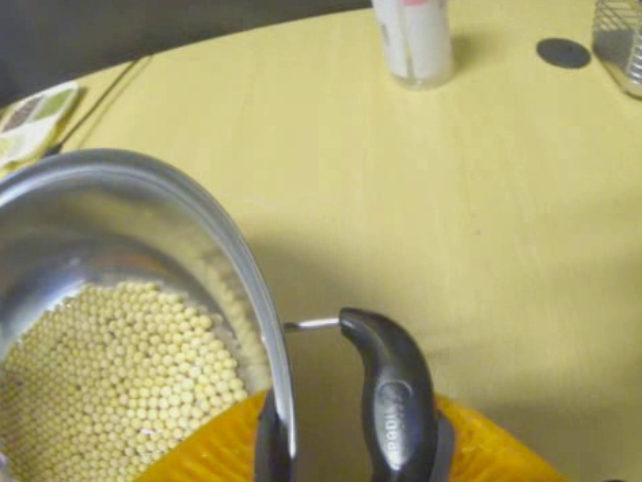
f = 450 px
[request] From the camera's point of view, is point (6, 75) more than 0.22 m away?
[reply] yep
